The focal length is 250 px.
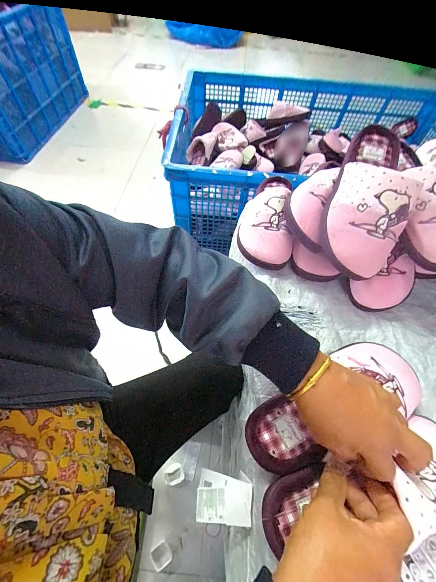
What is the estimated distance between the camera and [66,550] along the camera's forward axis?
7.25 inches

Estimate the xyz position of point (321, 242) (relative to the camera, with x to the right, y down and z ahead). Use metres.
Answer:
(0.161, -0.076, 0.387)

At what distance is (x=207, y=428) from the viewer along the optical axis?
756 mm

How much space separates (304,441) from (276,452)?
3.6 cm

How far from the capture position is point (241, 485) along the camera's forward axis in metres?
0.337

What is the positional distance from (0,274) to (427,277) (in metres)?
0.598

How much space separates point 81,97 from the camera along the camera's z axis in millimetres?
1630

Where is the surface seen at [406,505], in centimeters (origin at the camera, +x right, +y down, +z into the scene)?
(17.3, 19.6, 22.7)

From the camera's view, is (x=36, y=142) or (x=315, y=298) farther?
(x=36, y=142)

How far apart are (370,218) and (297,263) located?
12.4cm

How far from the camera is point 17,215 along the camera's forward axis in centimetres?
16.3

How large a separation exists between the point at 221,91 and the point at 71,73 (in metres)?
1.153

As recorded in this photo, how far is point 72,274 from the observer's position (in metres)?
0.199

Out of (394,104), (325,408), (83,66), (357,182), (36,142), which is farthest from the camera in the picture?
(83,66)

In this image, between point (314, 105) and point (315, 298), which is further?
point (314, 105)

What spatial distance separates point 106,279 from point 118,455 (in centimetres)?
23.8

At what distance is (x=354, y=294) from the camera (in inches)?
15.92

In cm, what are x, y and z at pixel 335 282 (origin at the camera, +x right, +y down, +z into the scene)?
(20.8, -1.5, 43.8)

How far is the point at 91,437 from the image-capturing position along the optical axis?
0.758 feet

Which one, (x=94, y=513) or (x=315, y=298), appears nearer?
(x=94, y=513)

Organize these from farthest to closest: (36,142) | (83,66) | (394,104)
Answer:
1. (83,66)
2. (36,142)
3. (394,104)

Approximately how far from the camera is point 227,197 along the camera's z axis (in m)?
0.683

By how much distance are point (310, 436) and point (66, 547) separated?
0.247m
